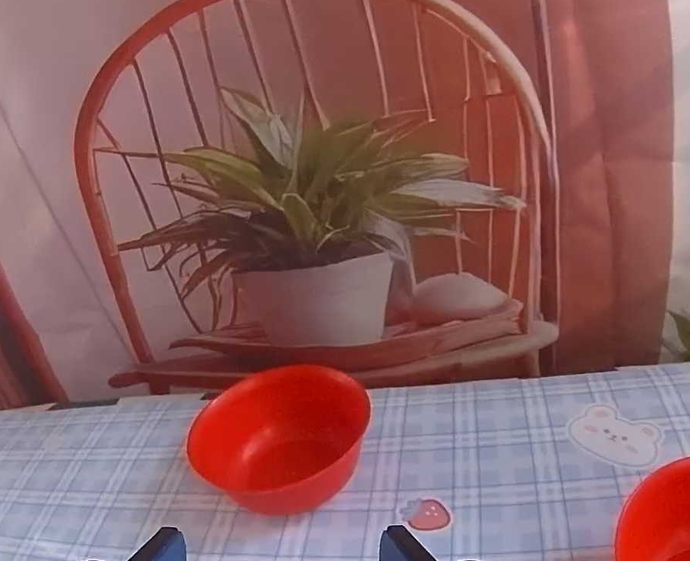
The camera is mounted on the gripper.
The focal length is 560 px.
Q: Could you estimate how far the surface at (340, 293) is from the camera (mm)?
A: 517 mm.
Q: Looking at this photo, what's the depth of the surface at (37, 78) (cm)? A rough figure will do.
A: Roughly 43 cm from the viewpoint.
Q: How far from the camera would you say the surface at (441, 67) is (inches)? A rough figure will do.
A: That's 16 in.
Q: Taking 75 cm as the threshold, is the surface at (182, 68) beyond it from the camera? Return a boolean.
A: false
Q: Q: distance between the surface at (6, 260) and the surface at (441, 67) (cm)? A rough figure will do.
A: That's roughly 46 cm.
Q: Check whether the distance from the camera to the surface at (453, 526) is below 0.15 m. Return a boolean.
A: false
